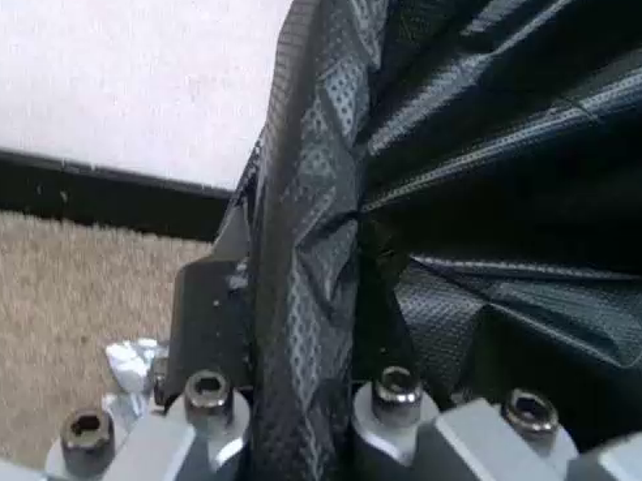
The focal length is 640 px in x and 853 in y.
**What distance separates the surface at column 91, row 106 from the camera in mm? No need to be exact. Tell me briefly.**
Estimated at 571 mm.

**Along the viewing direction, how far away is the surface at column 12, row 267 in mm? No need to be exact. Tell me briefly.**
Roughly 569 mm from the viewpoint.

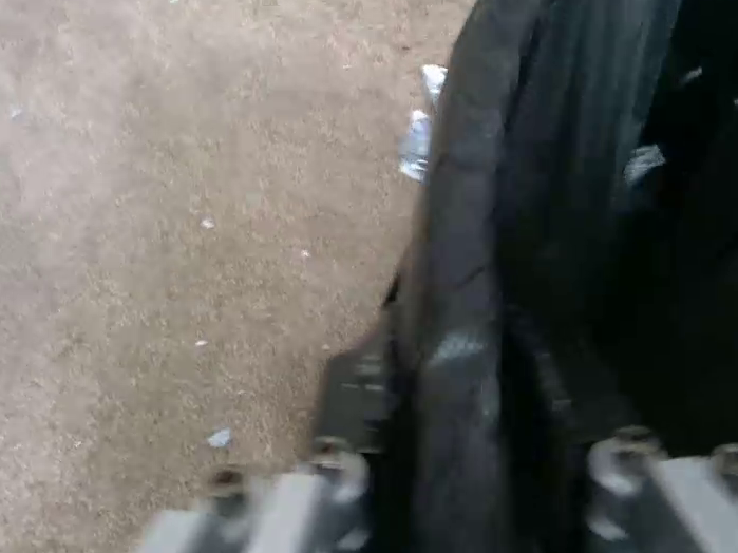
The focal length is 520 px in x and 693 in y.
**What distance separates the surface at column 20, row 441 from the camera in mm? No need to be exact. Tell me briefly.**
Estimated at 310 mm.

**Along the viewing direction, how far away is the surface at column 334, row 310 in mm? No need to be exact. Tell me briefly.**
Roughly 376 mm from the viewpoint.

